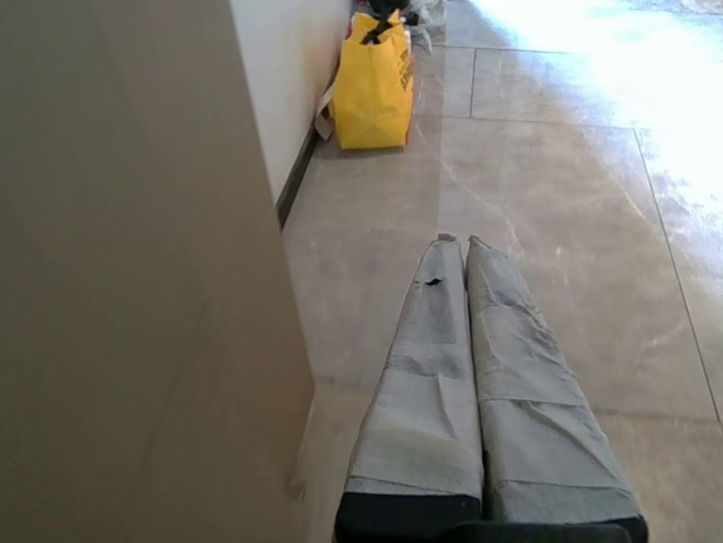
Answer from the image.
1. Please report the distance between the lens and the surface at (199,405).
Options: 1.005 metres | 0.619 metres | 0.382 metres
0.382 metres
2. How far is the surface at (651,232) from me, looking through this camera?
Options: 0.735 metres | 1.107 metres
1.107 metres
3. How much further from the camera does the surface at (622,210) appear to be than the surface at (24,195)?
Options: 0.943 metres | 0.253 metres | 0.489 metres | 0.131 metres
0.943 metres
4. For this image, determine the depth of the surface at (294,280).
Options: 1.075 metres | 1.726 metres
1.075 metres
